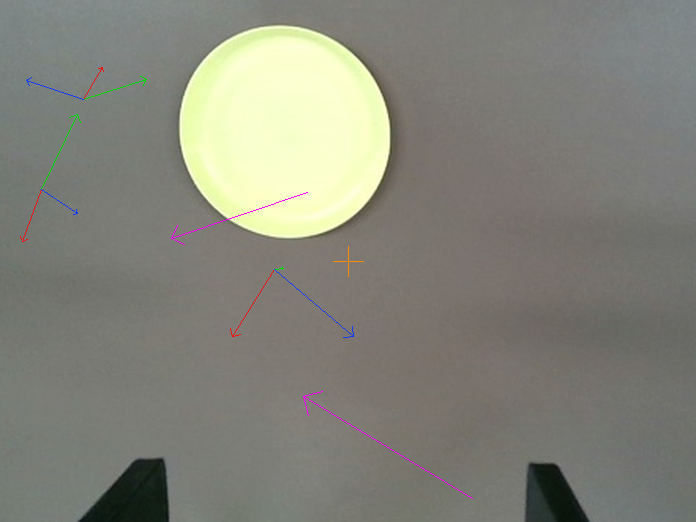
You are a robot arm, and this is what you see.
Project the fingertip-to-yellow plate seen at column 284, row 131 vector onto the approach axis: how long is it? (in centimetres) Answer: That'd be 40.1 cm.
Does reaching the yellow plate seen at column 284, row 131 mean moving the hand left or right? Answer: Easy: left.
